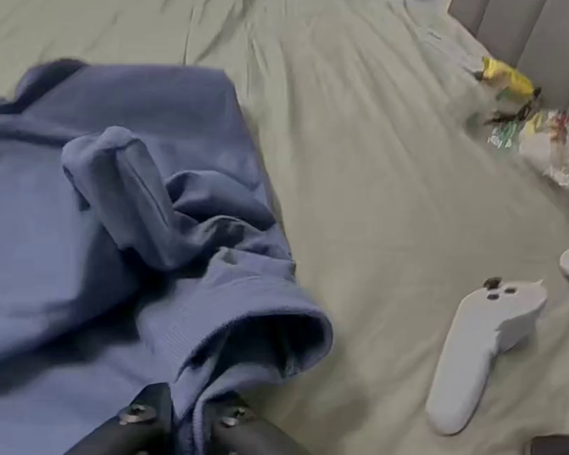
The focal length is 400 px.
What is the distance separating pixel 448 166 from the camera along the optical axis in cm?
39.4

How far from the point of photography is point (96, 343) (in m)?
0.176

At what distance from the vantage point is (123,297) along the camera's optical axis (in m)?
0.181

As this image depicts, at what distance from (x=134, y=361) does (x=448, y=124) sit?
0.433m

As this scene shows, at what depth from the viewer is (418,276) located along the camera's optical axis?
0.958 ft

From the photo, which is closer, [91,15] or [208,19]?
[91,15]

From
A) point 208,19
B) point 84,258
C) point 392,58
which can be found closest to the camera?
point 84,258

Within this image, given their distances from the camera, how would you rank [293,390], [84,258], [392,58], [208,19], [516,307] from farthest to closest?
[392,58]
[208,19]
[516,307]
[293,390]
[84,258]

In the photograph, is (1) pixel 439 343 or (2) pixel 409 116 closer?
(1) pixel 439 343

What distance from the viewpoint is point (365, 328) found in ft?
0.825

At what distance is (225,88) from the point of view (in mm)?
308

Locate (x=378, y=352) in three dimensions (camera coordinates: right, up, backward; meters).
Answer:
(0.063, -0.079, -0.244)

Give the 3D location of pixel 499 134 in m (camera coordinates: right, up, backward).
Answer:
(0.295, 0.120, -0.484)

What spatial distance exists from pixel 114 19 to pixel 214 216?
37.2 centimetres

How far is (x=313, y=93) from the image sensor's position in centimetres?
41.1

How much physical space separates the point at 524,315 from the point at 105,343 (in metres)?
0.259

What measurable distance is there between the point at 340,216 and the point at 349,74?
0.240 metres

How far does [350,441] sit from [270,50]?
1.378ft

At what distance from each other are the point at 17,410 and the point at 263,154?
258 mm

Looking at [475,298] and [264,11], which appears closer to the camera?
[475,298]

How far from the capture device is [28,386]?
152mm

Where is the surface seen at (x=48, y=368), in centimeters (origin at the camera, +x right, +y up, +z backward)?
(-11.2, -7.1, -16.1)

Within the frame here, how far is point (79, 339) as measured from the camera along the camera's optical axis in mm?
174
